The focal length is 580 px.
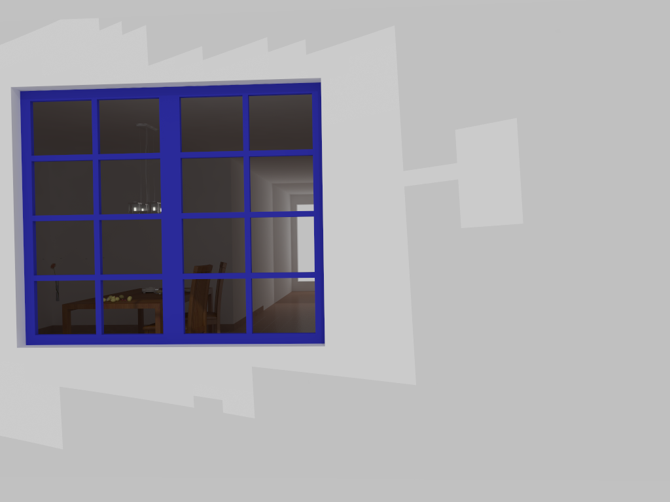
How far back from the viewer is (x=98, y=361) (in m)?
3.17

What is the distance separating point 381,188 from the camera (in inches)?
121

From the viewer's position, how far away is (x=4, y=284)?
10.5 feet

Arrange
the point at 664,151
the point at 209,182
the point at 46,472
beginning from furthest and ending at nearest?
the point at 209,182
the point at 46,472
the point at 664,151

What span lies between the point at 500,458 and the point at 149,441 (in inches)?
74.3

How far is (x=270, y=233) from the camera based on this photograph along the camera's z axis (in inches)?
464

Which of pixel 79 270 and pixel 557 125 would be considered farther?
pixel 79 270

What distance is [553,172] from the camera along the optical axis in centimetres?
302

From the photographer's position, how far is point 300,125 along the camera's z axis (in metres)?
6.12

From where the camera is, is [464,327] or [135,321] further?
[135,321]

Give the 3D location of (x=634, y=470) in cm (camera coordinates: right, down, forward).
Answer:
(157, 115, 303)

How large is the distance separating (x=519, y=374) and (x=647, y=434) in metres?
0.72

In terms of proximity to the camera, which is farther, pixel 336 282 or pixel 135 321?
pixel 135 321

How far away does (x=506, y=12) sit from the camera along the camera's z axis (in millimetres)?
3022

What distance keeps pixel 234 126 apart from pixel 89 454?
12.5ft

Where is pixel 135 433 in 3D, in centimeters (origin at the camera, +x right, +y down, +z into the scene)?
(-109, 100, 317)

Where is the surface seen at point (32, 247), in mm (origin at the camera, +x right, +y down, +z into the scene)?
(-1702, -20, 3263)

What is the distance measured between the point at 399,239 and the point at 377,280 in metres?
0.25

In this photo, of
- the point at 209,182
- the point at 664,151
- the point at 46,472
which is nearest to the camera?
the point at 664,151

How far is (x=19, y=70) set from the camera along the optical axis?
3.17 metres

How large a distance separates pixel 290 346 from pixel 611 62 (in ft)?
7.34

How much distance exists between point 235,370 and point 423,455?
3.60ft

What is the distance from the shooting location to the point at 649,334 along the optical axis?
3.01 m
